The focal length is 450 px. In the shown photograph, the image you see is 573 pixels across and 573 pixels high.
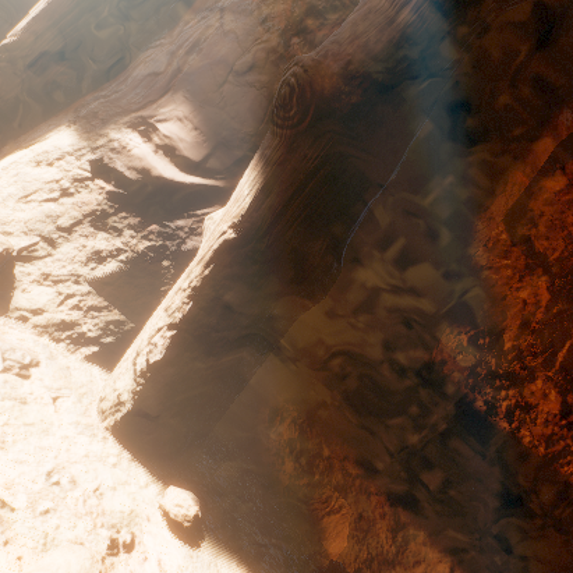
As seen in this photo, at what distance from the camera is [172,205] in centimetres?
186

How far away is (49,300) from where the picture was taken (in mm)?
1731

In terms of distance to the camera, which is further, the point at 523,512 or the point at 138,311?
the point at 138,311

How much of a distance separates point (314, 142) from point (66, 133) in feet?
4.43

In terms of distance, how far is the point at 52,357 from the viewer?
161cm

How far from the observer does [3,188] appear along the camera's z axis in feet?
6.44

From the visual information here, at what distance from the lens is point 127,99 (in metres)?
2.06

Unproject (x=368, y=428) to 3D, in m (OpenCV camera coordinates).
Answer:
(0.31, 0.53, 1.69)

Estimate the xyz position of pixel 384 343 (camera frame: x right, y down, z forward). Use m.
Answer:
(0.37, 0.21, 1.69)

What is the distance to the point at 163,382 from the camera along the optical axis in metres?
1.47

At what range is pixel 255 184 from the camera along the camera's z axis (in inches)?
53.8

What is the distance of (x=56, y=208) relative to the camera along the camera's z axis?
187cm

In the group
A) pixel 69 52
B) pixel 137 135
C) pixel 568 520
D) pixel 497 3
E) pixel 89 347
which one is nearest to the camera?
pixel 497 3

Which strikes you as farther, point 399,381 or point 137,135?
point 137,135

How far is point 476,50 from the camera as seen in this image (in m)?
1.56

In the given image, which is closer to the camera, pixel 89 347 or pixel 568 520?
pixel 568 520

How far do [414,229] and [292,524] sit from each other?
1.20 meters

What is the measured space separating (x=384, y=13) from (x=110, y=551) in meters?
1.64

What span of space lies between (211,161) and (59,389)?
1.04 metres

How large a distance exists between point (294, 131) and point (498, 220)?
2.80 ft

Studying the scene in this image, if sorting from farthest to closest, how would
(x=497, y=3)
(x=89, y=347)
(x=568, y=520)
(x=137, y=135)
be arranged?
(x=137, y=135)
(x=89, y=347)
(x=568, y=520)
(x=497, y=3)

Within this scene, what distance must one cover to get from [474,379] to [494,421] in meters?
0.15

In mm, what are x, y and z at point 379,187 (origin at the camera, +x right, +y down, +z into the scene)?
(308, -327, 1445)
